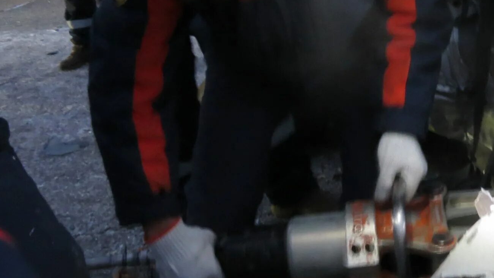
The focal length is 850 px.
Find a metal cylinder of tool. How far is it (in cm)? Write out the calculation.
Position in the image: (287, 251)
Edges: (218, 260), (345, 245)
Span in pixels = √((345 − 218)² + (260 − 245)²) = 128 px
Physical span ≈ 21.2 cm
Depth = focal length × physical span ÷ span in pixels = 850 × 21.2 ÷ 128 = 140.8 cm
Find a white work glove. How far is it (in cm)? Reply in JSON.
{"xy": [187, 259], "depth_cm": 157.4}
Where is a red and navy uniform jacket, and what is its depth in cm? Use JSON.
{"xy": [272, 1], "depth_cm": 153.6}
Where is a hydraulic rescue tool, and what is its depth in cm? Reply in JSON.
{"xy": [340, 245], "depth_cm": 136.4}
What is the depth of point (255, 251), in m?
1.45
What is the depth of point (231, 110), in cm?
171.9
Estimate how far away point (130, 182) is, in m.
1.60
